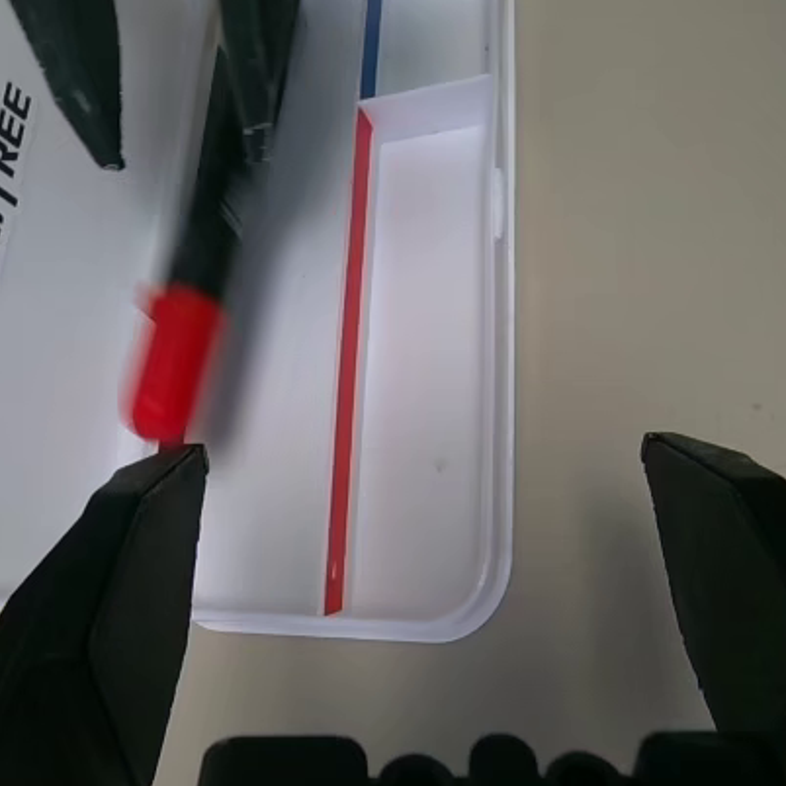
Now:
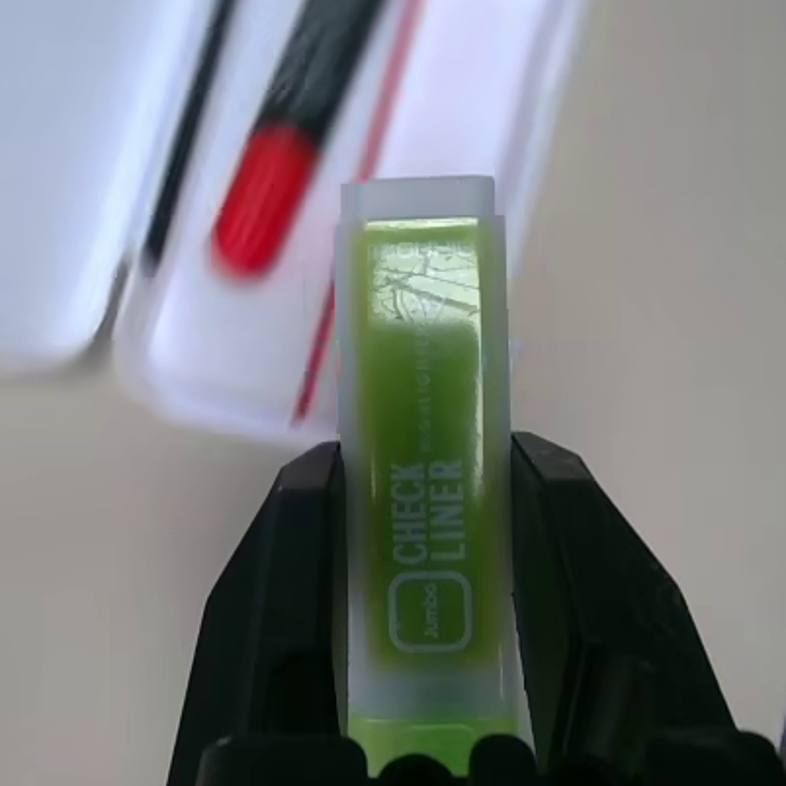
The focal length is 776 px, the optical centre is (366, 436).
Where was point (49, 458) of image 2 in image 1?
hidden
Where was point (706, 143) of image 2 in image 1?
[668, 239]
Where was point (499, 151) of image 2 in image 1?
[468, 298]
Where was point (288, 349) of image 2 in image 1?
[304, 535]
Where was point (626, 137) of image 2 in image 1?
[588, 255]
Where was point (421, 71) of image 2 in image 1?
[378, 248]
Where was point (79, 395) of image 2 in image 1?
hidden
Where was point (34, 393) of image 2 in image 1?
hidden
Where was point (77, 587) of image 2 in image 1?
out of view
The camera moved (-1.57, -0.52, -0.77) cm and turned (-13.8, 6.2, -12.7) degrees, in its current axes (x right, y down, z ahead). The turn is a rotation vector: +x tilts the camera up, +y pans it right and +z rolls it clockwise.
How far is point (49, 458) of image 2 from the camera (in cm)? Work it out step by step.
In image 1: hidden, so can't triangulate
Depth by eye ~ 20.3 cm
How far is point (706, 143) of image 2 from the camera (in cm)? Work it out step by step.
In image 1: (668, 239)
Lens distortion: small
Without the rotation = (668, 239) rotated by (13.8, -6.2, 12.7) degrees = (654, 106)
Disparity in x = 654 - 706 = -52 px
Pixels from centre = 654 - 366 = 288 px
Depth = (focal length * move right - pixels from centre * move ahead) / disparity = (776 * (-1.57) - 288 * (-0.77)) / (-52) = (-1218.32 - (-221.76)) / (-52) = -996.56 / (-52) = 19.2 cm
